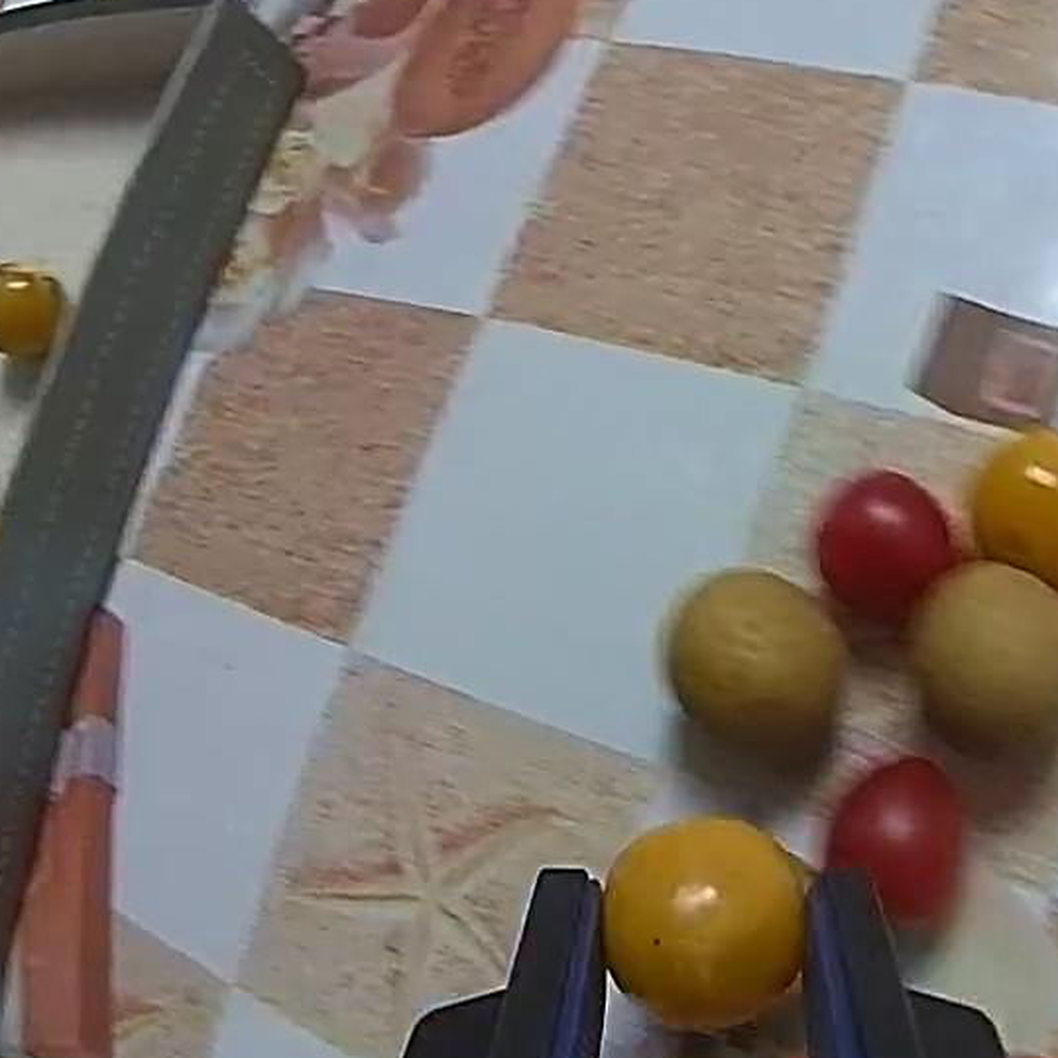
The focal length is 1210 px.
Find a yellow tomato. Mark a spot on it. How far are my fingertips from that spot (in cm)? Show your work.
Where the fingertips would meet: pixel (705, 939), depth ≈ 12.9 cm
Yellow tomato: pixel (703, 921), depth ≈ 11.4 cm
Ahead = object depth - fingertip depth = 11.4 - 12.9 = -1.5 cm
Right of the fingertips ≈ 0.0 cm
Down from the fingertips ≈ -0.6 cm
Total distance = √(ahead² + right² + down²) = √((-1.5)² + 0.0² + (-0.6)²) = 1.6 cm
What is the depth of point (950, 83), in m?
0.205
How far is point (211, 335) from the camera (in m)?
0.242
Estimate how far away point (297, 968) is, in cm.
19.9
